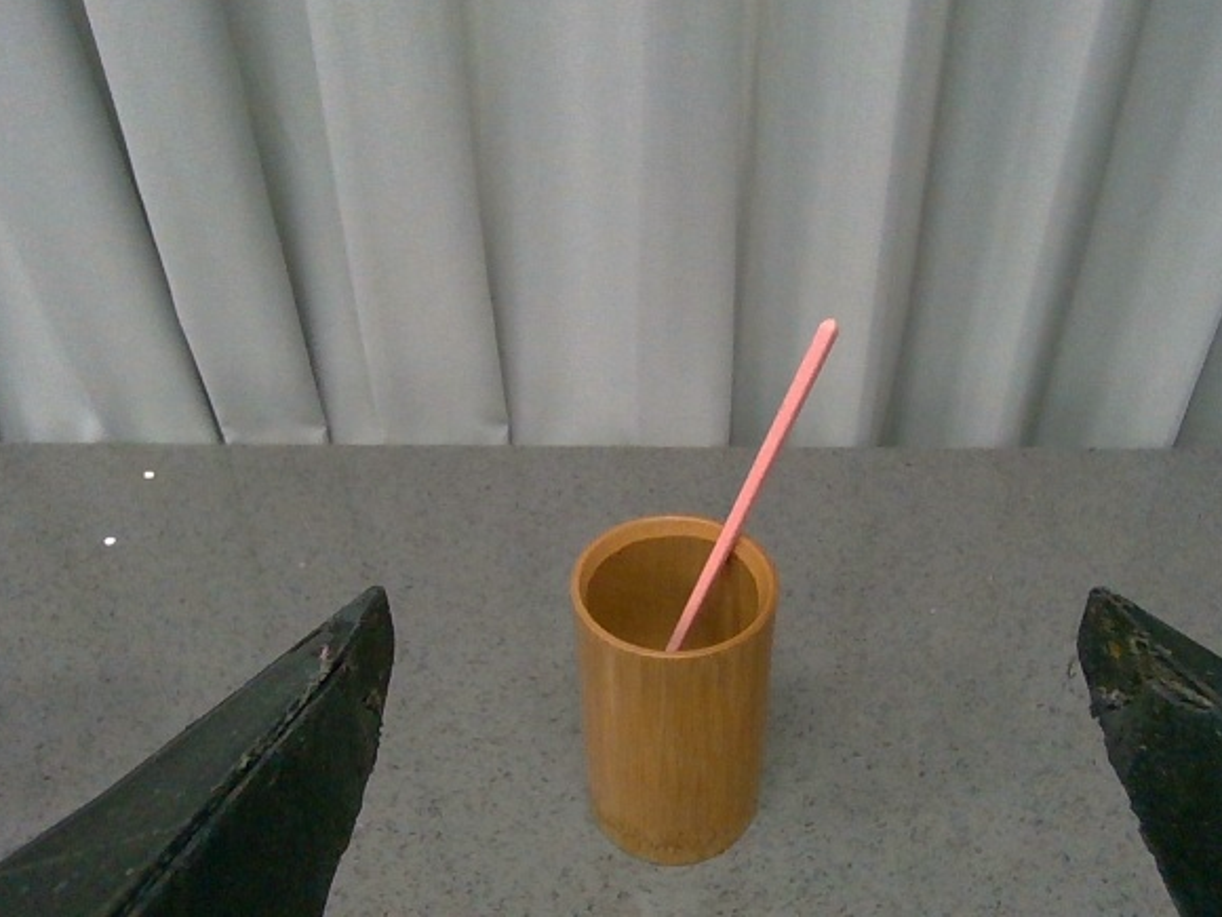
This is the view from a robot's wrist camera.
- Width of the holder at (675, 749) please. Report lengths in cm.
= 7.2
